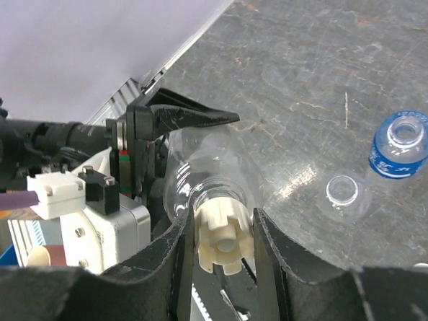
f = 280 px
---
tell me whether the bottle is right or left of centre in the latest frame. right
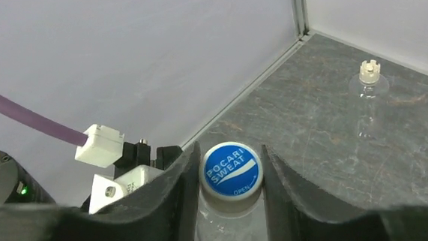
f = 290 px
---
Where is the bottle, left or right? right
